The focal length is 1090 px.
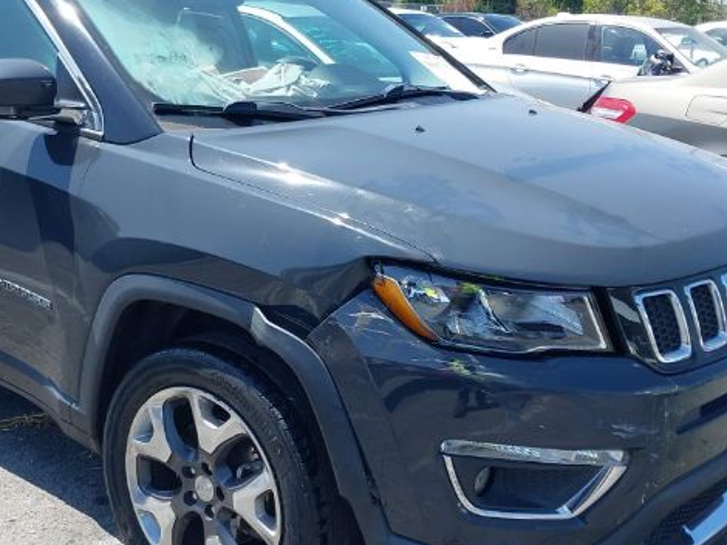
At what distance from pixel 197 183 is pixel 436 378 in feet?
2.83

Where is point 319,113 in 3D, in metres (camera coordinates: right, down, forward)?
(-0.13, -0.48, 3.27)

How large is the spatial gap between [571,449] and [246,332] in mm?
869

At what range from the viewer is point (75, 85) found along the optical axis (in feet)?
10.3

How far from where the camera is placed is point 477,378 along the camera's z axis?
240 centimetres

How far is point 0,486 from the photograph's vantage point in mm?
3713

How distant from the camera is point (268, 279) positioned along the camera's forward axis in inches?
103

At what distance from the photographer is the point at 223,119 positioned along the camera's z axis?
3.12 meters

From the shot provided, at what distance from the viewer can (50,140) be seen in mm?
3170

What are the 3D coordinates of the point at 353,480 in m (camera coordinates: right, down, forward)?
(-0.02, 0.49, 2.55)

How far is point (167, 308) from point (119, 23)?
3.08 feet

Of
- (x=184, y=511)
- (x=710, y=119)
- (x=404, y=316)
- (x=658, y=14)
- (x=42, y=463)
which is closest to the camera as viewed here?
(x=404, y=316)

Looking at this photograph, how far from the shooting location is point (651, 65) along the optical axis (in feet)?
33.6

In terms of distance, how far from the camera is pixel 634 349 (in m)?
2.50

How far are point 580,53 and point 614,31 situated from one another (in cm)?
42

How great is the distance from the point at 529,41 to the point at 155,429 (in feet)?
32.3

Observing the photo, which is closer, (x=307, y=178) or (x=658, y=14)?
(x=307, y=178)

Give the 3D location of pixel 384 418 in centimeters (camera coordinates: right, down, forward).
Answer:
(5, 33, 247)

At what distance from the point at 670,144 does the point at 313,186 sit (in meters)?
1.43

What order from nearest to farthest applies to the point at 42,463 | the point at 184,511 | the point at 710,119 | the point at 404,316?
1. the point at 404,316
2. the point at 184,511
3. the point at 42,463
4. the point at 710,119

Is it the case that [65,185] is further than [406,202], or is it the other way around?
[65,185]

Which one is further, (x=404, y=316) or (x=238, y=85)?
(x=238, y=85)

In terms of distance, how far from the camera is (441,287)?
97.2 inches
